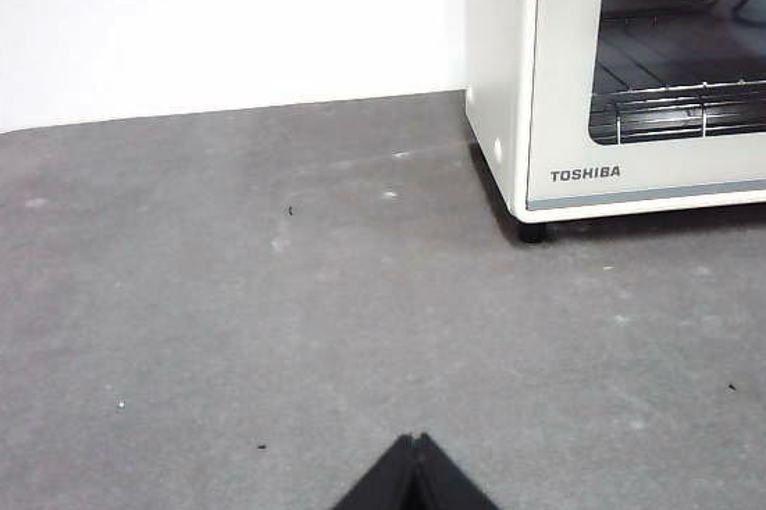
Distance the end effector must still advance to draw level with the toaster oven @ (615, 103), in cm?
Roughly 25.9 centimetres ahead of the tips.
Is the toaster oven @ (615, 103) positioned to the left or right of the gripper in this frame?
Easy: right.
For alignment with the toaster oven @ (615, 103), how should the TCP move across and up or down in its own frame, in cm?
You'd move 11.2 centimetres to the right and 6.5 centimetres up.
